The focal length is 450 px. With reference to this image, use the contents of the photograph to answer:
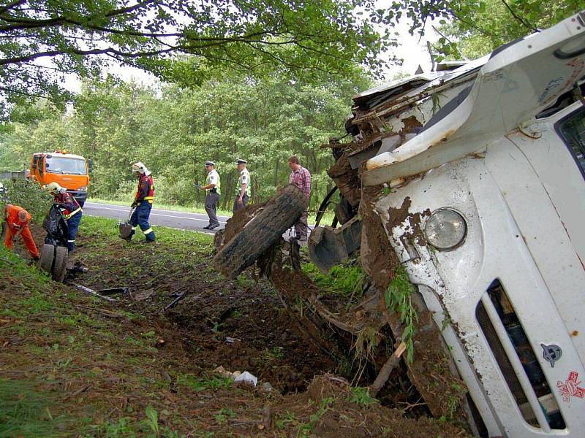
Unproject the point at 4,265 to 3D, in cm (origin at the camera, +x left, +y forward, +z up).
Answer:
(348, 549, -56)

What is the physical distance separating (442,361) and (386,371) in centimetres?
32

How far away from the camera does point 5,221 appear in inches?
291

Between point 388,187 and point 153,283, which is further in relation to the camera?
point 153,283

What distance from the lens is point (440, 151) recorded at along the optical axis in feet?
7.52

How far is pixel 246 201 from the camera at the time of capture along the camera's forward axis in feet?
35.5

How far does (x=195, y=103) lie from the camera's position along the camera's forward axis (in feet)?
84.0

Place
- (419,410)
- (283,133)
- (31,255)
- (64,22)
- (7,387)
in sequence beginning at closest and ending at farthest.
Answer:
(7,387)
(419,410)
(64,22)
(31,255)
(283,133)

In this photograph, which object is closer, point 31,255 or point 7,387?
point 7,387

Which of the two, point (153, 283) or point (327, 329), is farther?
point (153, 283)

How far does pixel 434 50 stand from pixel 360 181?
3802 mm

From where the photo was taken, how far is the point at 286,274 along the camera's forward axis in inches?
139

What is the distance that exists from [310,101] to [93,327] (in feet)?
67.4

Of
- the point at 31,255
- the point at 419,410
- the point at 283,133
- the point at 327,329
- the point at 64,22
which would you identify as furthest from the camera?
the point at 283,133

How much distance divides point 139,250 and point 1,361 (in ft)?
21.1

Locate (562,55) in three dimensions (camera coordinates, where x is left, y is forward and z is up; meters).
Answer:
(-1.14, 1.93, 0.69)

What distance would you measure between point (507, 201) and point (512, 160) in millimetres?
227

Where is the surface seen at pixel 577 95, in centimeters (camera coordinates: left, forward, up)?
(-148, 236, 64)

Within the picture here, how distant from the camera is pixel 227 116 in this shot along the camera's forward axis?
2584 centimetres

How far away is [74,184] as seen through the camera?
61.6ft

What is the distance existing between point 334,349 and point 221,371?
83cm

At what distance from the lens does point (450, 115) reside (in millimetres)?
2268

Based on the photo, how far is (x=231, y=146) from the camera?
26375 mm
